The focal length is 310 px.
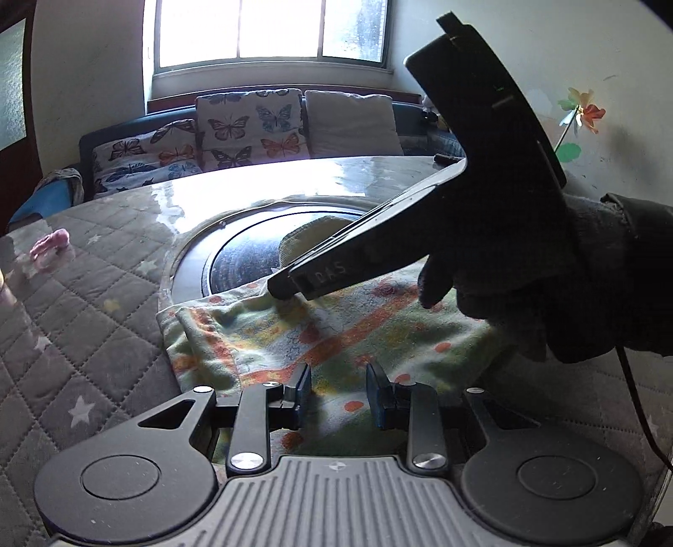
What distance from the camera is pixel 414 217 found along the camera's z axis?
0.396 ft

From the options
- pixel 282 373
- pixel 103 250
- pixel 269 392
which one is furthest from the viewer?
pixel 103 250

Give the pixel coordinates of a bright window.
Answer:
(269, 31)

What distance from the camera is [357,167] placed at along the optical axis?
54.4cm

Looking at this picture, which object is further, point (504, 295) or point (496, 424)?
point (504, 295)

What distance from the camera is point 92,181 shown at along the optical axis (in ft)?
3.843

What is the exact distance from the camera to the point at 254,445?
0.221 ft

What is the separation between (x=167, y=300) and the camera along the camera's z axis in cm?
23.2

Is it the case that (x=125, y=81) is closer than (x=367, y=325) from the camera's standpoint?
No

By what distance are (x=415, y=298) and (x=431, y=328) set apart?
0.029 metres

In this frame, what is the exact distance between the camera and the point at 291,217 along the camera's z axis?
359 millimetres

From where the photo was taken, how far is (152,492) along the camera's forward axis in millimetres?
44

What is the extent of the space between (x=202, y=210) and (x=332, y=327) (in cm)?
27.8

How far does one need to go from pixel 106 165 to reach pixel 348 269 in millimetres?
1741

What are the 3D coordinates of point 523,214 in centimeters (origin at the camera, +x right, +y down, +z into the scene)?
(7.1, -3.1, 10.3)

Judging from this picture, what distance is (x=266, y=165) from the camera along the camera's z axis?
52.4 cm

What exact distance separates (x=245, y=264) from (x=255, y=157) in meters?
1.481

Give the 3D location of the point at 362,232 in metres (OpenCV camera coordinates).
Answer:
(0.010, -0.027, 0.132)
